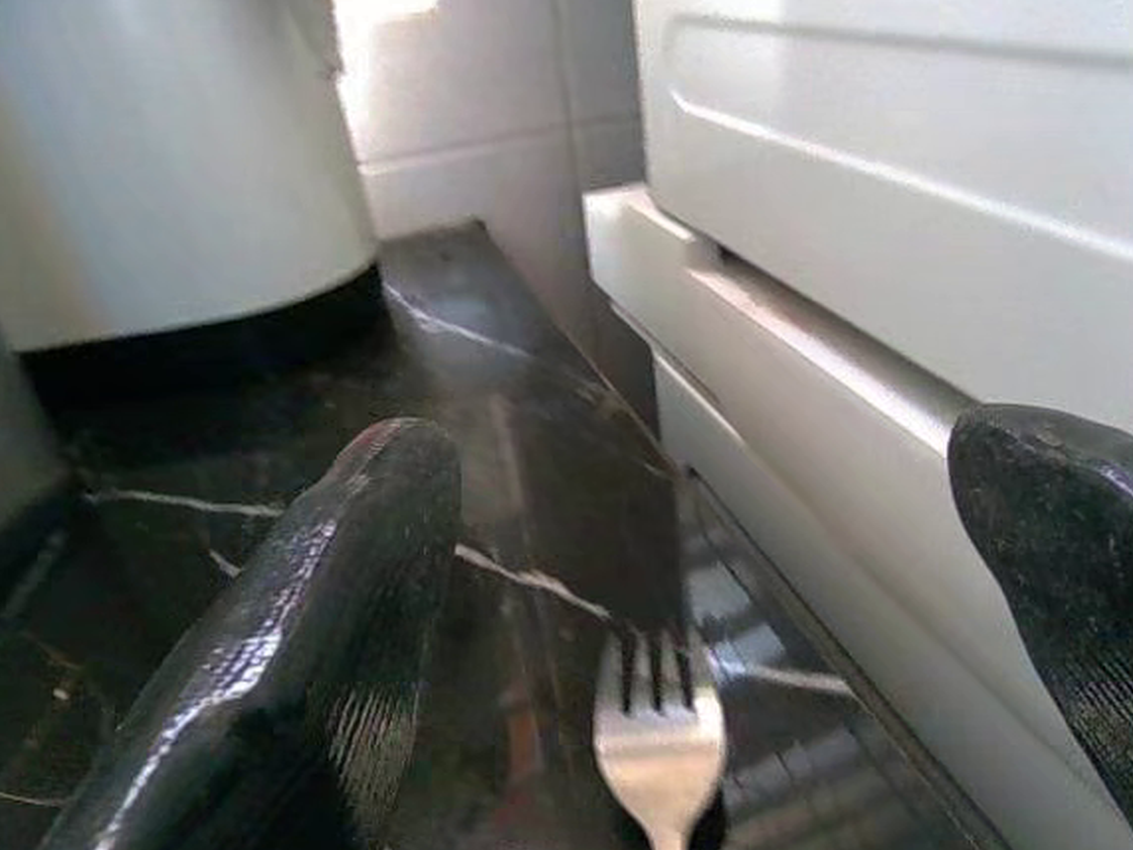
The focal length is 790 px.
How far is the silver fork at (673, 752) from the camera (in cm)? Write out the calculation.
Physical size ≈ 2.5 cm
Edges: (597, 752), (725, 752)
Size in pixels = 725 - 597 = 128 px
Depth = focal length * physical size / size in pixels = 790 * 2.5 / 128 = 15.4 cm
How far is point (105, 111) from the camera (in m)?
0.29
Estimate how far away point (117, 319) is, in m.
0.32
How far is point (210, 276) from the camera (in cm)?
32.8
